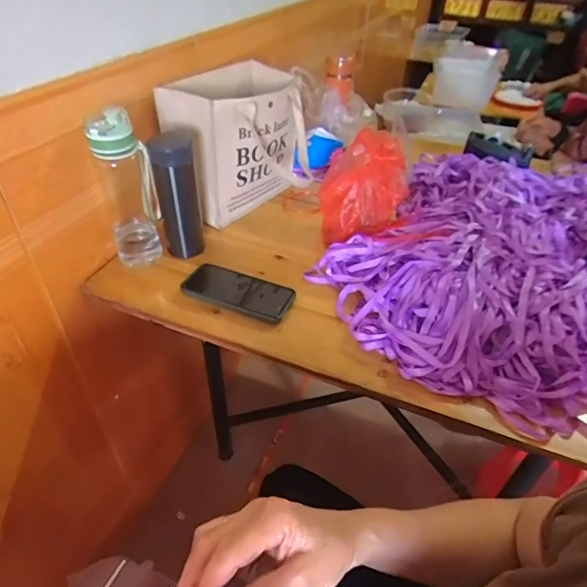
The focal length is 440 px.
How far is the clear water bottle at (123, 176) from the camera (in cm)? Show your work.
Edges: (107, 108), (149, 264)
Physical span ≈ 24.4 cm
Apparent span = √((149 - 107)² + (264 - 108)²) = 162 px
Distance = focal length × physical span / apparent span = 440 × 24.4 / 162 = 66.3 cm
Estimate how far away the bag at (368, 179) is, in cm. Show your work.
Edges: (365, 127), (365, 233)
Physical span ≈ 18.3 cm
Apparent span = 233 - 127 = 106 px
Distance = focal length × physical span / apparent span = 440 × 18.3 / 106 = 76.0 cm
